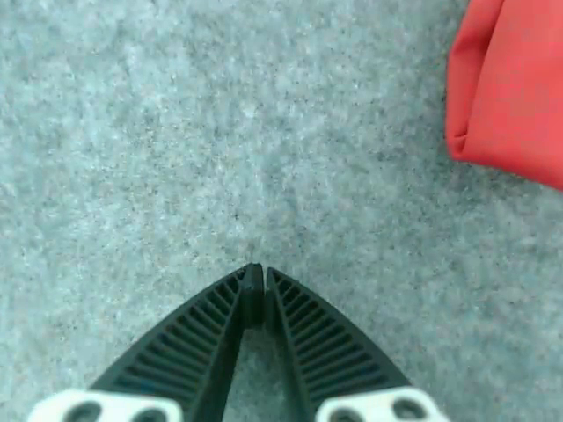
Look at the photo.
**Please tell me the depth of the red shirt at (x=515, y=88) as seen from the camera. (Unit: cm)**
Seen from the camera, the red shirt at (x=515, y=88) lies at a depth of 11.3 centimetres.

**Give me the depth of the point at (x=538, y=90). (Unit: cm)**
The camera sees the point at (x=538, y=90) at a depth of 10.9 centimetres.

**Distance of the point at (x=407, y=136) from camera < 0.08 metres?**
no

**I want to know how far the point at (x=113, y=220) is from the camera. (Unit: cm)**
The camera is separated from the point at (x=113, y=220) by 14.2 centimetres.

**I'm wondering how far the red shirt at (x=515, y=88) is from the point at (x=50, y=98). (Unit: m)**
Straight-line distance, the point at (x=50, y=98) to the red shirt at (x=515, y=88): 0.155 metres.

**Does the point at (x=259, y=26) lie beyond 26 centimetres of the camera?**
no

